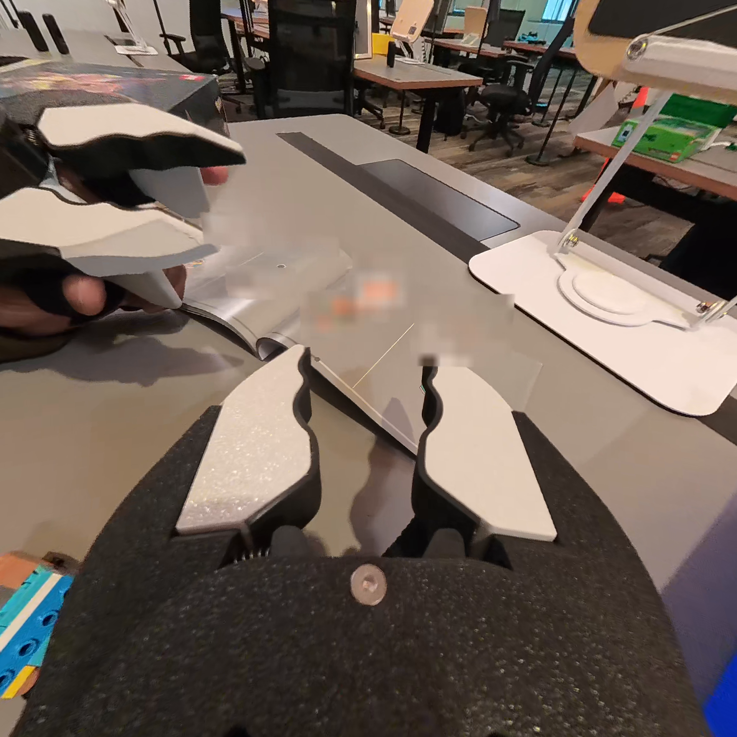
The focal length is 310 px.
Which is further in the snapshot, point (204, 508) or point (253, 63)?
point (253, 63)

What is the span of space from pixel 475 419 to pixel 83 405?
23.1 centimetres

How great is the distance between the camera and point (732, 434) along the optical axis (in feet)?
0.692

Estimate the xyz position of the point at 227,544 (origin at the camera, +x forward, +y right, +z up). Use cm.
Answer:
(5.9, -2.7, -3.3)

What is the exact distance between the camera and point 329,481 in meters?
0.173

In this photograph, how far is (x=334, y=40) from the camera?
1.646 meters

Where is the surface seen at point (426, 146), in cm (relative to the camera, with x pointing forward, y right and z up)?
(221.5, 41.7, 158.8)

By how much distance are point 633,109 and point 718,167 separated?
1.842 meters

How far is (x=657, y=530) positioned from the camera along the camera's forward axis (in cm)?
16.8

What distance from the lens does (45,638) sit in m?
0.108

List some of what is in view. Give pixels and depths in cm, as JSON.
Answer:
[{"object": "open instruction booklet", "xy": [359, 370], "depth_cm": 19.3}, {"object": "dark lego box", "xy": [119, 88], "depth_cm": 38.2}, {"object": "white stand", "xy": [598, 315], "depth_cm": 27.1}]

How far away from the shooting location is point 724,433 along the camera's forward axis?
21.1 centimetres

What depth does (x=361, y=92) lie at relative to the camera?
3119 millimetres

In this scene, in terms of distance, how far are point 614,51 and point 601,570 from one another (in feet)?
1.275

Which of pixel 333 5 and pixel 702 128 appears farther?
pixel 333 5

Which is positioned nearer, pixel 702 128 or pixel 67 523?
pixel 67 523

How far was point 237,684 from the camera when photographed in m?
0.040

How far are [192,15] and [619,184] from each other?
12.730 feet
